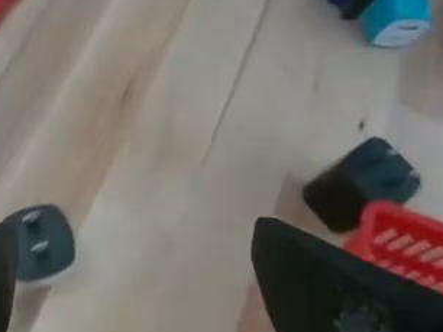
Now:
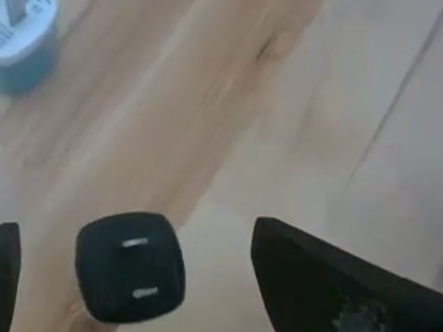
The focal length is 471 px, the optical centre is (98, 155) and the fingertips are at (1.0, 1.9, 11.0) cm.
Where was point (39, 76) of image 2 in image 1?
out of view
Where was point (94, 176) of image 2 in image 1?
[16, 196]
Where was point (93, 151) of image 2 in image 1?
[13, 179]
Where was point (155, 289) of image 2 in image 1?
[46, 243]
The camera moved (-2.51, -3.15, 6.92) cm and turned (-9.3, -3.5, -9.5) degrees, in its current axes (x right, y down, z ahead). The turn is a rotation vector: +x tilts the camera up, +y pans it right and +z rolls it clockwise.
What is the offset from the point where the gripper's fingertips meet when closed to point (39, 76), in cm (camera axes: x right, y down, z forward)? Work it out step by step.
Match in image 1: out of view, so can't triangulate
Estimated depth ≈ 17.1 cm
Right of the camera = (x − centre x) × depth ÷ focal length = (39 − 98) × 17.1 ÷ 471 = -2.1 cm
Down from the camera = (y − centre y) × depth ÷ focal length = (76 − 155) × 17.1 ÷ 471 = -2.9 cm
Offset = (right, down, depth) − fingertips = (-2.1, -2.9, 17.1) − (1.0, 1.9, 11.0) = (-3.1, -4.8, 6.1) cm
Would the fingertips close on that exact spot? no
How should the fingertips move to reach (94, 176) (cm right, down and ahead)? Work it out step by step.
Match in image 1: (16, 196)
Lens distortion: small
Corrected for the turn = (16, 196) rotated by (9.3, 3.5, 9.5) degrees = (46, 108)
Shift in y = 108 − 176 = -68 px
Pixels from centre = 108 − 155 = -47 px
Depth = (focal length × move down − pixels from centre × move ahead) ÷ shift = (471 × (-3.15) − (-47) × 6.92) ÷ (-68) = (-1483.65 − (-325.24)) ÷ (-68) = -1158.41 ÷ (-68) = 17.0 cm
Right of the camera = (x − centre x) × depth ÷ focal length = (94 − 98) × 17.0 ÷ 471 = -0.1 cm
Down from the camera = (y − centre y) × depth ÷ focal length = (176 − 155) × 17.0 ÷ 471 = 0.8 cm
Offset = (right, down, depth) − fingertips = (-0.1, 0.8, 17.0) − (1.0, 1.9, 11.0) = (-1.1, -1.1, 6.0) cm
Would the fingertips close on that exact spot? no
